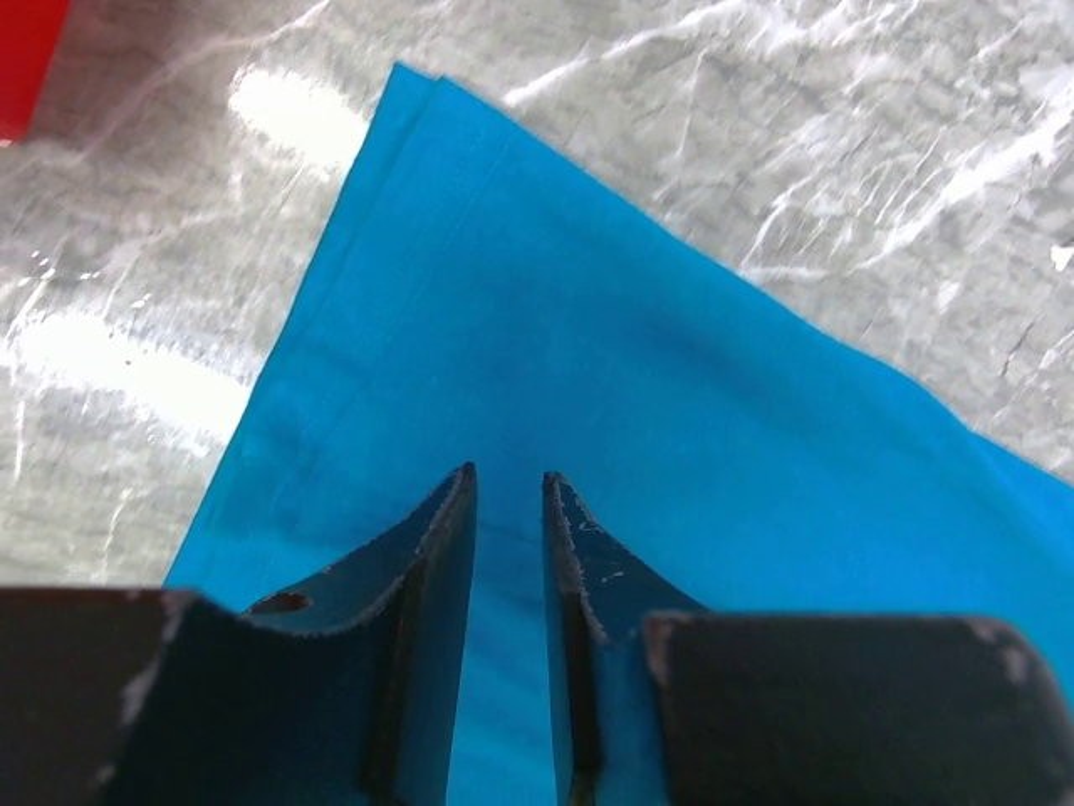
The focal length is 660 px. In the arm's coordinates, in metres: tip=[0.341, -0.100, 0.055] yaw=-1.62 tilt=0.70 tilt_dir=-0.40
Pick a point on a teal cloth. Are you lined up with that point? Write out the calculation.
Teal cloth: pixel (494, 314)
Where the gripper would land if lowered straight down: (476, 439)
Error right in the picture ≈ 0.005 m
Error up in the picture ≈ 0.035 m
Picture right, in the arm's axes = (cos(yaw), sin(yaw)) = (cos(-1.62), sin(-1.62)) = (-0.049, -0.999)
Picture up, in the arm's axes = (-sin(yaw), cos(yaw)) = (0.999, -0.049)
Move = error right * picture right + error up * picture up = 0.005 * (-0.049, -0.999) + 0.035 * (0.999, -0.049) = (0.035, -0.007) m
New position = tip + move = (0.341, -0.100) + (0.035, -0.007) = (0.376, -0.107) m
Length of the move = sqrt(0.035^2 + (-0.007)^2) = 0.036 m
Lined up (within 0.02 m)? 0.036 >= 0.02, so no
